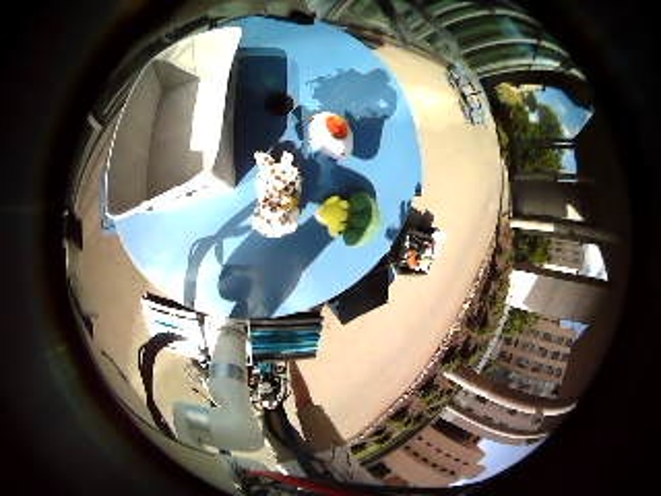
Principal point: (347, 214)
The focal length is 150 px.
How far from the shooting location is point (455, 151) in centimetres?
230.7

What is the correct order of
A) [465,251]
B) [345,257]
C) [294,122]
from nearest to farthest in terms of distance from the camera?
[294,122]
[345,257]
[465,251]

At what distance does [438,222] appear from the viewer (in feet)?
6.746

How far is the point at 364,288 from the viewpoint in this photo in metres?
0.844

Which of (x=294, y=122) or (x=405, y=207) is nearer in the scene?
(x=294, y=122)

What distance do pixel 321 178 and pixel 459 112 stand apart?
4.357 metres

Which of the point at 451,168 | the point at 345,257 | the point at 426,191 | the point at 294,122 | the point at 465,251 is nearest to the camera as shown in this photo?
the point at 294,122

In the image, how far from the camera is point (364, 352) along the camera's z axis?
1.581 m

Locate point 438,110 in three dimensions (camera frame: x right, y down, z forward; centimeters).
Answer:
(165.5, -208.8, 205.5)

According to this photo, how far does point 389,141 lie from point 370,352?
2.208m

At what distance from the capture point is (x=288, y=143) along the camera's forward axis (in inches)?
12.96

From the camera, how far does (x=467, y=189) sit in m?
2.615

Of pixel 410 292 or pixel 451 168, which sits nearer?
pixel 410 292

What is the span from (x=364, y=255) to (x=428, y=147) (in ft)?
6.997

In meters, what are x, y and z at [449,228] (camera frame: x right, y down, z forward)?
(1.688, -0.001, 2.245)

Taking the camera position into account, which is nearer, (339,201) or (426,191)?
(339,201)

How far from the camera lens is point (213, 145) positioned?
14.0 cm

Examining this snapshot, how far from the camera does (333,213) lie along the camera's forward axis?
36.7 centimetres

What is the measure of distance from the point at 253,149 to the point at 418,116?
2.333 metres

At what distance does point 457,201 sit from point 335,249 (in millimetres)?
2847

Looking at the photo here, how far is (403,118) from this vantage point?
51.2 cm

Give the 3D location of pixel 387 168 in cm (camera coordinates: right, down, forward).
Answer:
(13.9, -19.8, 48.7)

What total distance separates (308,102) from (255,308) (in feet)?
1.803
